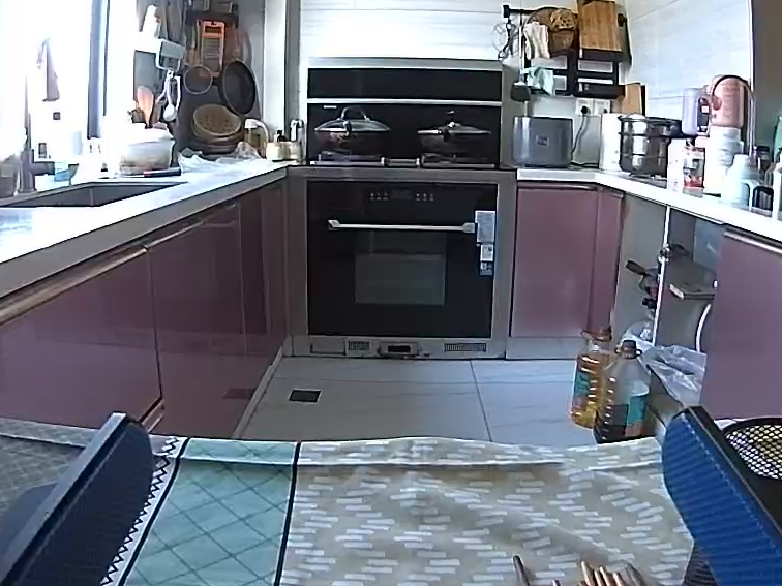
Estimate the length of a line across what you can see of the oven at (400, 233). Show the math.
Physical size ≈ 75.6 cm
Opposite edges: (399, 355), (402, 168)
Apparent size = √((402 - 399)² + (355 - 168)²) = 187 px
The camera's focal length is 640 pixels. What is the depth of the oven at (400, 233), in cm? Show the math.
Distance = focal length · physical size / apparent size = 640 · 75.6 / 187 = 258.7 cm
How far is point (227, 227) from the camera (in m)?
1.71
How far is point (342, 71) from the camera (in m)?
2.78
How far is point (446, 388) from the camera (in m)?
2.31
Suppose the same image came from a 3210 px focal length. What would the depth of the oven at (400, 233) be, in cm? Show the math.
Distance = focal length · physical size / apparent size = 3210 · 75.6 / 187 = 1297.7 cm
